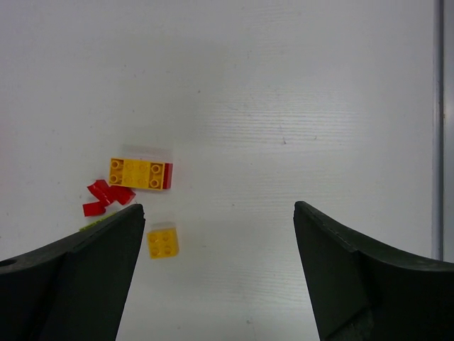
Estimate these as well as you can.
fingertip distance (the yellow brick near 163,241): 207 mm.
